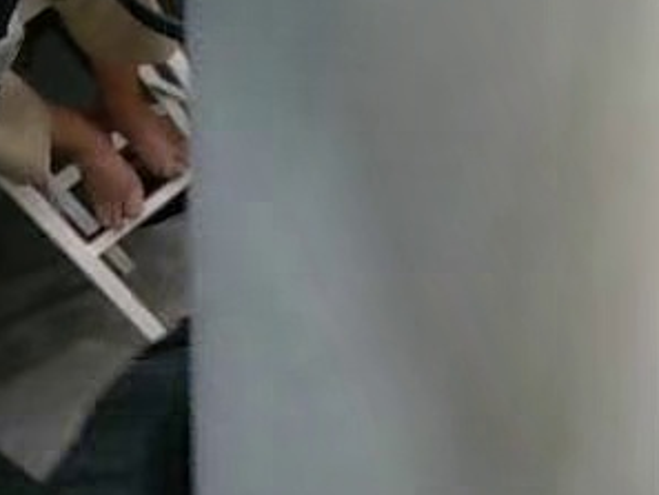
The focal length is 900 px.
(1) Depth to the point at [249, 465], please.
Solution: The camera is 6.7 cm from the point at [249, 465].
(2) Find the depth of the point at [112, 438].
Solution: Roughly 7.4 cm from the viewpoint.
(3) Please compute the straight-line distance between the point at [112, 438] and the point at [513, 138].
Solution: They're about 4.0 cm apart.
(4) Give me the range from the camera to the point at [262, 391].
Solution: Around 6.3 cm.
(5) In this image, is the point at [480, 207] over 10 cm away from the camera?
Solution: No
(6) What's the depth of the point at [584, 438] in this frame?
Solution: Roughly 6.4 cm.
